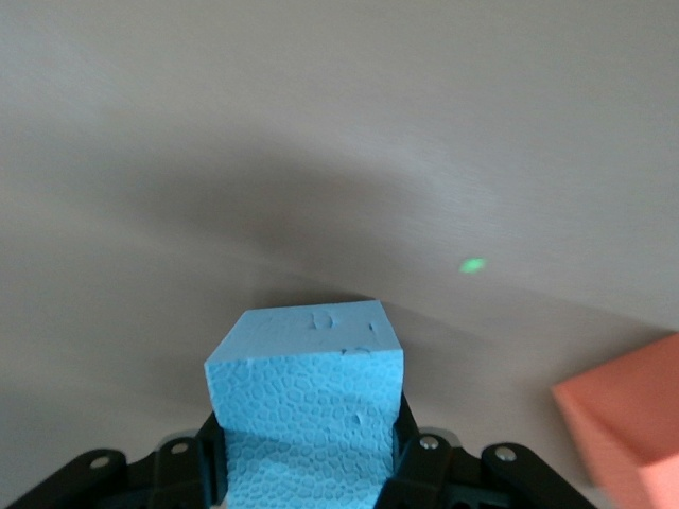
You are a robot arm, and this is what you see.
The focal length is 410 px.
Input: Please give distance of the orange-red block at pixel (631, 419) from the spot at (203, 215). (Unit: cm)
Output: 18.6
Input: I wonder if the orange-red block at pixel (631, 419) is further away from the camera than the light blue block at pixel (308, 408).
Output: Yes
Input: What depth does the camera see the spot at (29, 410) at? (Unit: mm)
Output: 195
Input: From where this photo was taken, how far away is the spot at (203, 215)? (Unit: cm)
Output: 18.0
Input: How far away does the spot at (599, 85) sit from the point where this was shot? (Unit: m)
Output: 0.171
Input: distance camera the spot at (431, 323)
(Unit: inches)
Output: 7.4
